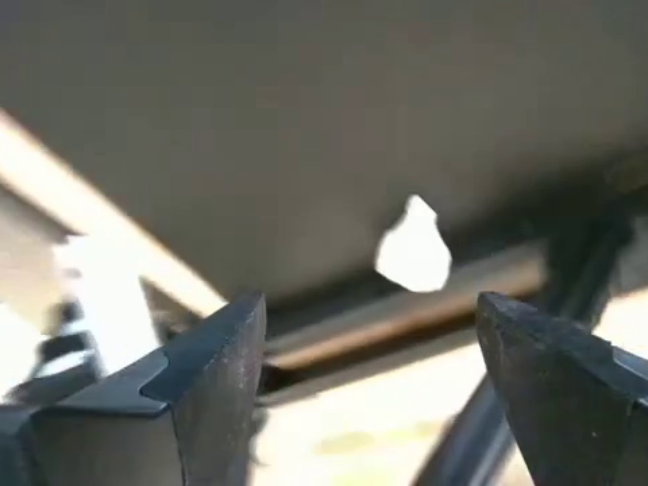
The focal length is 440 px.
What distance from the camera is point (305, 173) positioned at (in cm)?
23.1

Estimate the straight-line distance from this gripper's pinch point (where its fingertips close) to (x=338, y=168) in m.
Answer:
0.132

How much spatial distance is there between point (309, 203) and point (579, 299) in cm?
15.3

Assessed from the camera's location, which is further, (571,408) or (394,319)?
(394,319)

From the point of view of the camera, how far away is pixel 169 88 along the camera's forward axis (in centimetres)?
20.5

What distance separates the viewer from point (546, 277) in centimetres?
24.2

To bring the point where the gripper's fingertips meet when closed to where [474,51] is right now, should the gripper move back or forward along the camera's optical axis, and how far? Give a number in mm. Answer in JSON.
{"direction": "forward", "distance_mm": 72}

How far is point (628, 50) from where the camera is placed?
173 mm

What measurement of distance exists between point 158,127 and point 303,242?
10.0cm

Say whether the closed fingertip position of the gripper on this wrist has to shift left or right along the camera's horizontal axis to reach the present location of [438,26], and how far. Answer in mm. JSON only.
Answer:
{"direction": "right", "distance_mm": 31}

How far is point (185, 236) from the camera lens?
27.0cm

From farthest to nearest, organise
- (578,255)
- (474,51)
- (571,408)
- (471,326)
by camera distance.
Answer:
(471,326) → (578,255) → (474,51) → (571,408)

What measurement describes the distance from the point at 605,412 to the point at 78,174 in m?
0.261

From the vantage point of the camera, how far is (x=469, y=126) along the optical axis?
20.4 cm

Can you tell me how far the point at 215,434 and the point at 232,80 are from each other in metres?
0.165

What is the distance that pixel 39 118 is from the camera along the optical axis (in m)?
0.223

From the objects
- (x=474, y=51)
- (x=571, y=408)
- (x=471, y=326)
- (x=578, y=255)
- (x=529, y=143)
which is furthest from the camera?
(x=471, y=326)

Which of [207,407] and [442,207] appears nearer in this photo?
[207,407]

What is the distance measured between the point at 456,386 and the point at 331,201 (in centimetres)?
18.3

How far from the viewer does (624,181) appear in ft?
0.706

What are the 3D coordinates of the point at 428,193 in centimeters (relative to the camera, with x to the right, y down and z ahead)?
(5.6, -2.6, 23.2)

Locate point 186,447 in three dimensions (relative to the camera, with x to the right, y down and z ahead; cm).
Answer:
(-2.0, 3.0, 6.4)

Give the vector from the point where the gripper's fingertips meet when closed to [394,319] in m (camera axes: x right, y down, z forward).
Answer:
(0.030, 0.030, 0.172)

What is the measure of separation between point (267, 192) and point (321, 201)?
3.0 centimetres

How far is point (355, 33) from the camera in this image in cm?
18.0

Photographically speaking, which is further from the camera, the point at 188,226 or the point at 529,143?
the point at 188,226

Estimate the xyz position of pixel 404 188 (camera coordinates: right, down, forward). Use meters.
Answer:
(0.043, -0.029, 0.232)
